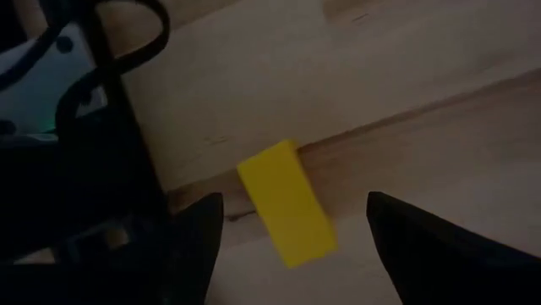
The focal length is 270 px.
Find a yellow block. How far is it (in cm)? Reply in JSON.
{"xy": [290, 211], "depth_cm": 13.8}
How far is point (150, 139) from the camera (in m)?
0.17
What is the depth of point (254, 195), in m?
0.14
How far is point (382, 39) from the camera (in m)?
0.15
